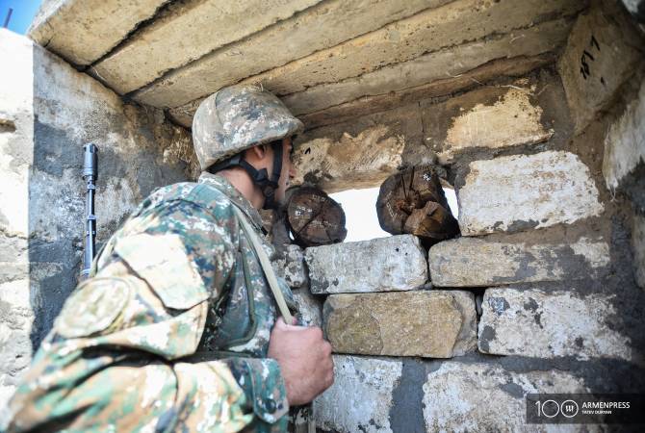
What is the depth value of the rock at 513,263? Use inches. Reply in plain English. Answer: The camera is 44.2 in from the rock at 513,263.
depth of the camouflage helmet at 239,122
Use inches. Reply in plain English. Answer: About 43.5 in.
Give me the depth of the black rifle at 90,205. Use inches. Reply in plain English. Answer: Maybe 44.9 in.
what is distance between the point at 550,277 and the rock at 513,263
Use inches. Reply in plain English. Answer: Approximately 3.2 in.
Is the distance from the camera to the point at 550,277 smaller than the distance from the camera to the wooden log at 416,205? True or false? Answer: true
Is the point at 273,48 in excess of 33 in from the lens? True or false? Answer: true
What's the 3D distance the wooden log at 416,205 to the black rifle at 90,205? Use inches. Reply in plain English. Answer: Roughly 31.4 in in a straight line.
